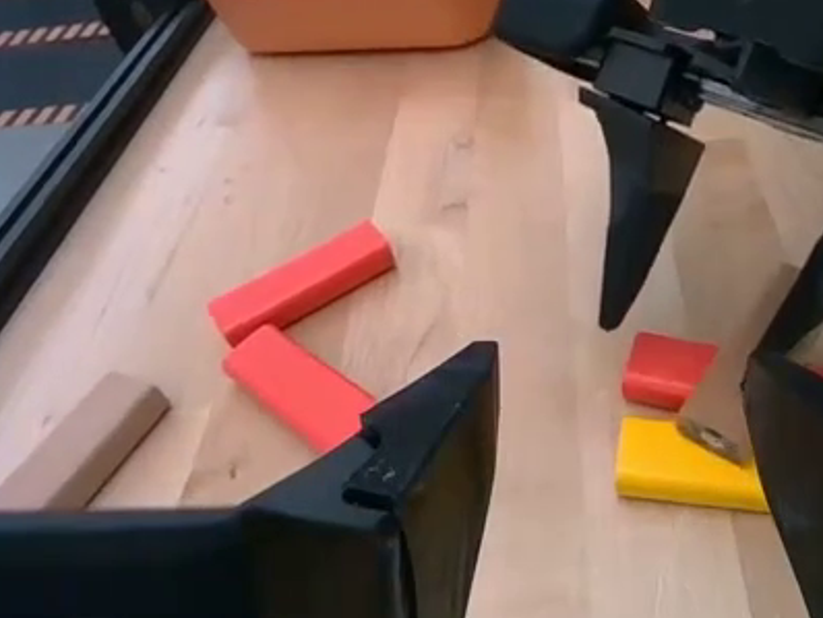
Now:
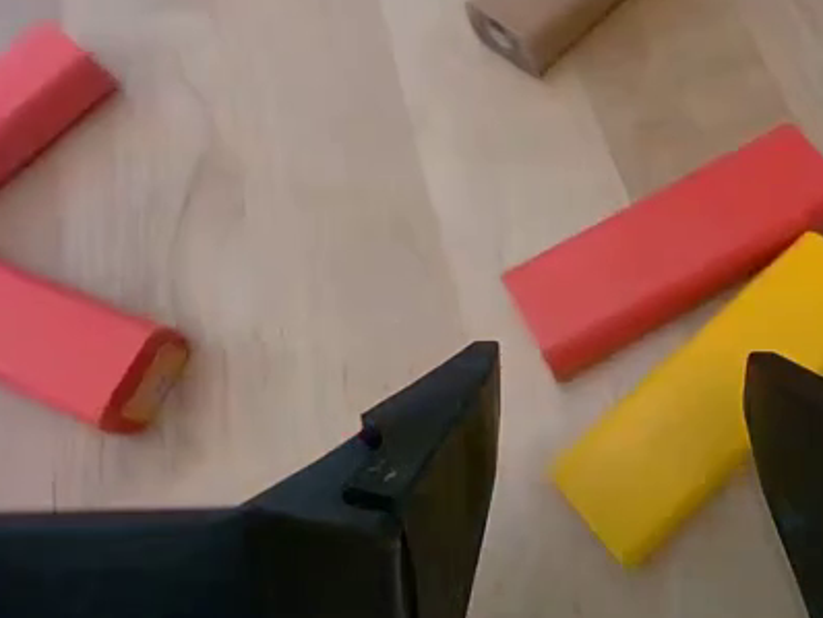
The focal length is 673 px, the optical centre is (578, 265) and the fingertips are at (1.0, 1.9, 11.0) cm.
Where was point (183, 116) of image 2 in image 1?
[430, 290]
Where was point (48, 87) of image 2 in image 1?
[362, 259]
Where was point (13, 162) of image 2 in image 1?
[328, 297]
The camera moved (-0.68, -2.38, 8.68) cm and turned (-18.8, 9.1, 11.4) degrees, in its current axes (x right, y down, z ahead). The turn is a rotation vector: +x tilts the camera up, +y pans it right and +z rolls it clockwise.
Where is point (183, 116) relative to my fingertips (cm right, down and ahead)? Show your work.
Match in image 1: (430, 290)
Lens distortion: small
Without the rotation = (430, 290) rotated by (18.8, -9.1, -11.4) degrees = (290, 104)
Disparity in x = 290 - 183 = 107 px
Pixels from centre = 290 - 578 = -288 px
Depth = (focal length × move right - pixels from centre × move ahead) / disparity = (673 × (-0.68) - (-288) × 8.68) / 107 = (-457.64 - (-2499.84)) / 107 = 2042.2 / 107 = 19.1 cm
Right of the camera ≈ -11.4 cm
Down from the camera ≈ -4.3 cm
Offset = (right, down, depth) - fingertips = (-11.4, -4.3, 19.1) - (1.0, 1.9, 11.0) = (-12.4, -6.2, 8.1) cm
Between the fingers? no
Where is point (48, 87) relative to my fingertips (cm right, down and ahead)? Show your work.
Match in image 1: (362, 259)
Lens distortion: small
Without the rotation = (362, 259) rotated by (18.8, -9.1, -11.4) degrees = (202, 83)
Disparity in x = 202 - 48 = 154 px
Pixels from centre = 202 - 578 = -376 px
Depth = (focal length × move right - pixels from centre × move ahead) / disparity = (673 × (-0.68) - (-376) × 8.68) / 154 = (-457.64 - (-3263.68)) / 154 = 2806.04 / 154 = 18.2 cm
Right of the camera ≈ -14.6 cm
Down from the camera ≈ -4.9 cm
Offset = (right, down, depth) - fingertips = (-14.6, -4.9, 18.2) - (1.0, 1.9, 11.0) = (-15.6, -6.8, 7.2) cm
Between the fingers? no
